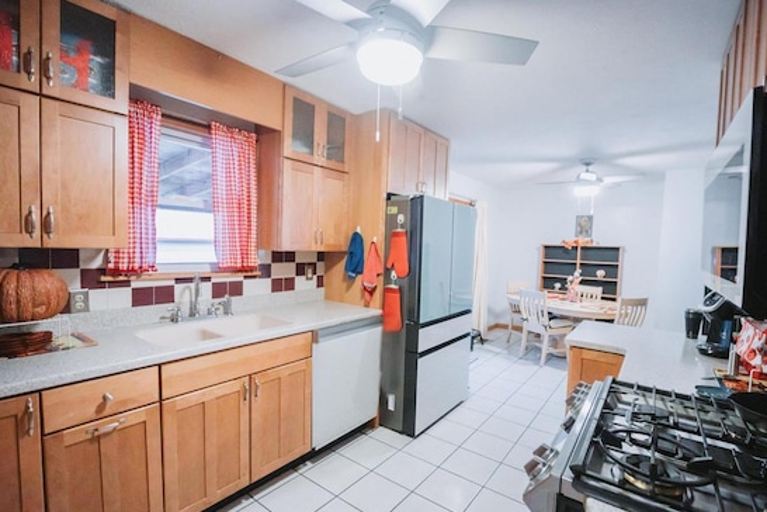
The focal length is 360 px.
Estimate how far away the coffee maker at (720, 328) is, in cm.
187.8
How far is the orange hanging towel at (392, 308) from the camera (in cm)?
251.4
